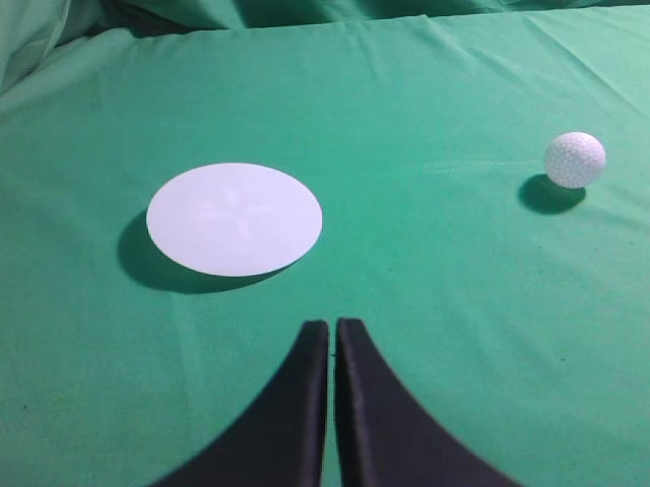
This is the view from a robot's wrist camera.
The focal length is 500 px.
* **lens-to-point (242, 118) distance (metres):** 0.478
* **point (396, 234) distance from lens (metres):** 0.343
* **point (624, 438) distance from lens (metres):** 0.230
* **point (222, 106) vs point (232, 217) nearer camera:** point (232, 217)
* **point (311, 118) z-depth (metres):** 0.475
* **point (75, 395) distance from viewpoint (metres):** 0.254
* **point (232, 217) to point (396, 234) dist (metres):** 0.116
